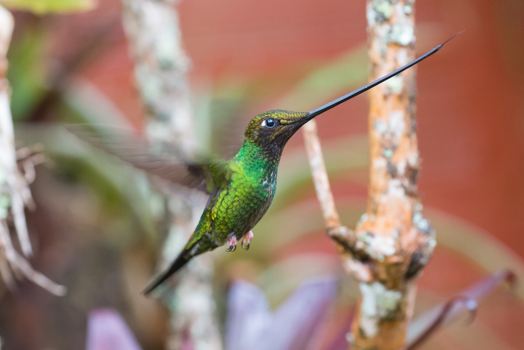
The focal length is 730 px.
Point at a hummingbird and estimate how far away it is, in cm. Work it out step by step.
Location: (236, 177)
Edges: (145, 289), (451, 38)
Size in pixels = sqrt((451 - 145)^2 + (289 - 38)^2) = 396 px
Actual size ≈ 21.0 cm
Depth = focal length * actual size / size in pixels = 730 * 21.0 / 396 = 38.7 cm
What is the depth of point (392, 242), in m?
0.415
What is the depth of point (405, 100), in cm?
41.5
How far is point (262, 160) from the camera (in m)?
0.363
